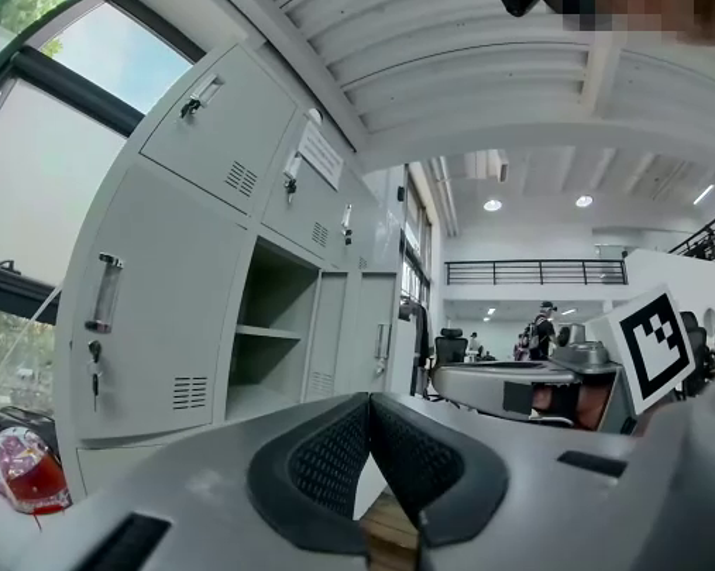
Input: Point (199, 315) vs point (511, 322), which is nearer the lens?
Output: point (199, 315)
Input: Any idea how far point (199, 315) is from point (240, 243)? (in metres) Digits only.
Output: 0.17
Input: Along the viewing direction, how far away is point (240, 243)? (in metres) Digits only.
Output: 0.42
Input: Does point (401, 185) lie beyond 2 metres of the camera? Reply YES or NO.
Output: YES
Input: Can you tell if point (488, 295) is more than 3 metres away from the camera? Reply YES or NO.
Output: YES
